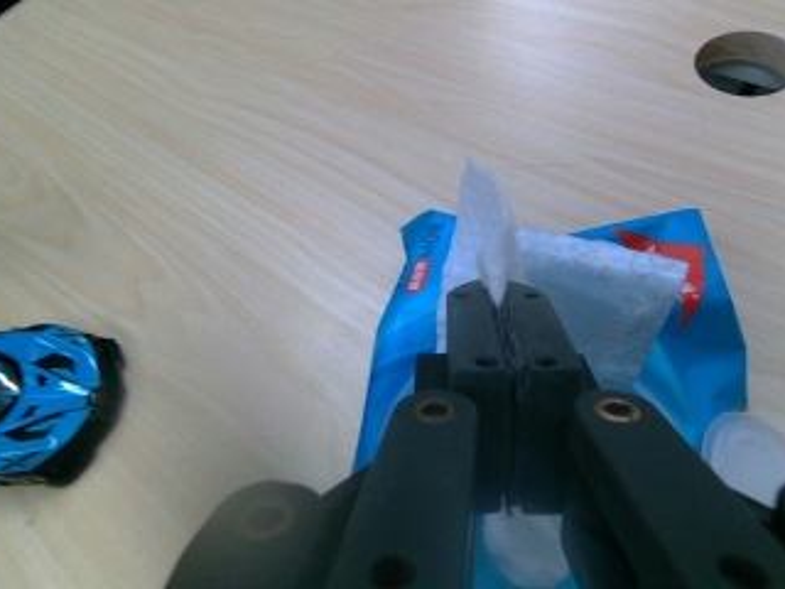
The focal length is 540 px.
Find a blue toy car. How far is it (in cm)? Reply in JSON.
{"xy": [23, 384], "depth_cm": 22.5}
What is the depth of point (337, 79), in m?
0.323
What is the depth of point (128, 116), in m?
0.347
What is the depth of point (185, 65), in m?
0.364
